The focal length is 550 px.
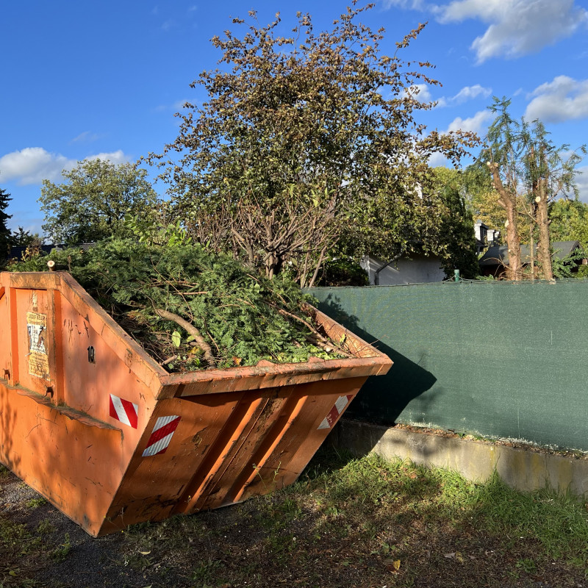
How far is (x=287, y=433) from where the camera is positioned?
415cm

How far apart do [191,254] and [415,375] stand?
257 cm

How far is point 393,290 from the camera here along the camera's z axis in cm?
582

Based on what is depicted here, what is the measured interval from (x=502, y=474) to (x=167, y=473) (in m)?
2.79

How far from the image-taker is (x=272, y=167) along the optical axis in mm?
11117

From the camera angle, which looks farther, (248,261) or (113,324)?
(248,261)

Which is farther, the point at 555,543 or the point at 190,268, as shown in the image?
the point at 190,268

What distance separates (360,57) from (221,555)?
10577 mm

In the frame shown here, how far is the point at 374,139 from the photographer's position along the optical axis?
1173cm

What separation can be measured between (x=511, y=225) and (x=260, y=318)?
18.4ft

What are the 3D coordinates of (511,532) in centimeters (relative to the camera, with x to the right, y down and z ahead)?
(156, 171, 398)

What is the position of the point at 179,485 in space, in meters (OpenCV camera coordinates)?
(-0.79, 1.33, 3.85)

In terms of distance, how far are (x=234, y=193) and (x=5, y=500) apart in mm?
7587

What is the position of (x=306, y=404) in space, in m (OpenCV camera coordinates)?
(0.09, 0.80, 4.00)

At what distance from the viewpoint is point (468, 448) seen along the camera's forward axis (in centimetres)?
489

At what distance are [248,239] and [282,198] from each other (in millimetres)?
1809

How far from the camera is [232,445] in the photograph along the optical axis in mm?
3844

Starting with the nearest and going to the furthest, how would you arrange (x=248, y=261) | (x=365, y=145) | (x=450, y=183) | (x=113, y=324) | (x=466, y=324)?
1. (x=113, y=324)
2. (x=466, y=324)
3. (x=248, y=261)
4. (x=365, y=145)
5. (x=450, y=183)

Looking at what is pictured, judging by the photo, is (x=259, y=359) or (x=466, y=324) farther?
(x=466, y=324)

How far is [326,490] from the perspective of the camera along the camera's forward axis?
477 cm

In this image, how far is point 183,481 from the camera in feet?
12.6

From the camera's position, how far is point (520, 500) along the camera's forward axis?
14.2 feet

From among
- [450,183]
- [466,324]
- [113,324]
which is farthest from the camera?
[450,183]
